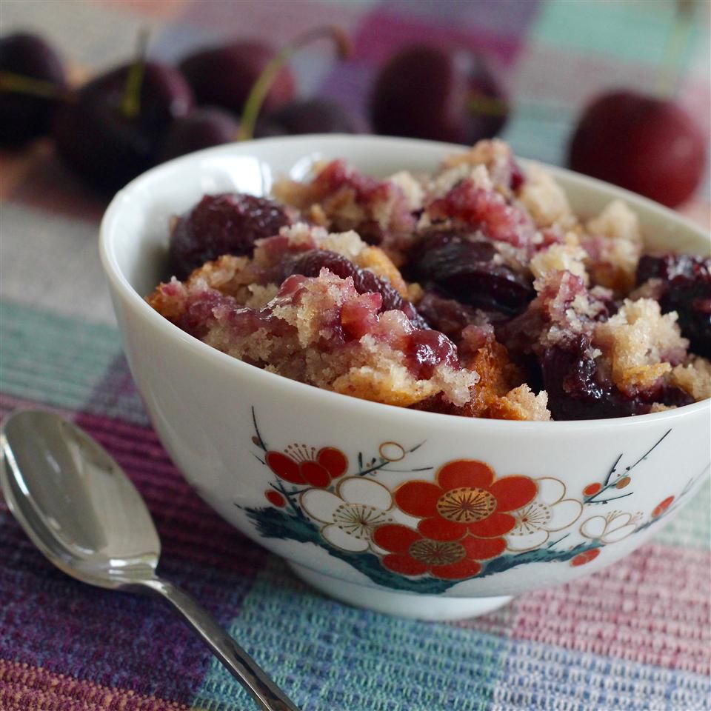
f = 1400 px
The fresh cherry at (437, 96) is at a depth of 0.317 m.
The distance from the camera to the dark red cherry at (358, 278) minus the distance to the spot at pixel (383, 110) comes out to -0.152 m.
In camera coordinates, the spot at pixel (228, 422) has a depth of 0.163 m.
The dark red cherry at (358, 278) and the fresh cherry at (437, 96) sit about 0.153 m from each other.
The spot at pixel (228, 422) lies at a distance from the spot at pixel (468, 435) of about 0.029 m.
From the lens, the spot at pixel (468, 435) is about 0.153 m away.
